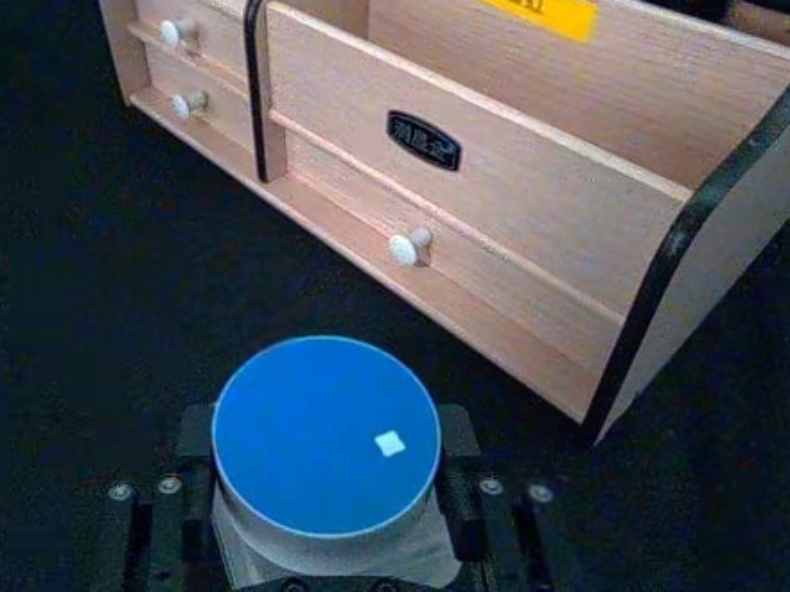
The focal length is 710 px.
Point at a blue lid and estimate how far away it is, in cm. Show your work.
Location: (325, 429)
Endpoints: (214, 437), (438, 437)
Apparent size = 438 − 214 = 224 px
Actual size ≈ 4.5 cm
Depth = focal length × actual size ÷ apparent size = 710 × 4.5 ÷ 224 = 14.3 cm
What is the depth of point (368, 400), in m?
0.146
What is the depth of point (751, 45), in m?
0.194
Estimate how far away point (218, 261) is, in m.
0.290
